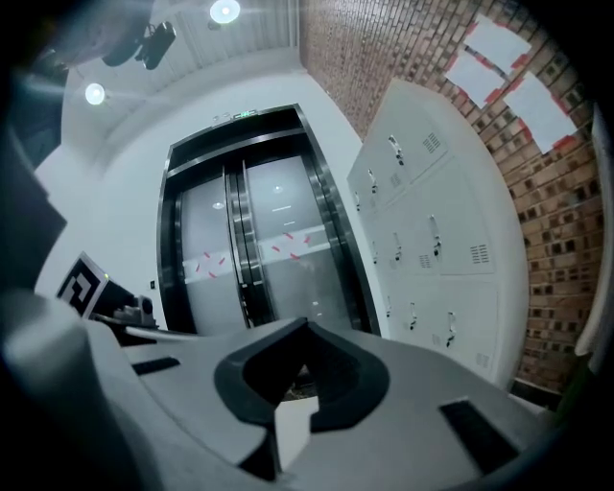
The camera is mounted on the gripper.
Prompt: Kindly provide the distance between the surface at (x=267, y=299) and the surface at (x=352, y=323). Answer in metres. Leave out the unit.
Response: 0.84

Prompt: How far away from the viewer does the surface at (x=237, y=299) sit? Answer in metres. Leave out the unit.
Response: 1.26

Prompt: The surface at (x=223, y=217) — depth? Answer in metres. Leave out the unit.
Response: 1.42

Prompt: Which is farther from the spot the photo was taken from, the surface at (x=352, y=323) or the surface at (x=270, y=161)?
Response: surface at (x=270, y=161)

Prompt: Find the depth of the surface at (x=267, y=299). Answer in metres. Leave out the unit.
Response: 1.24

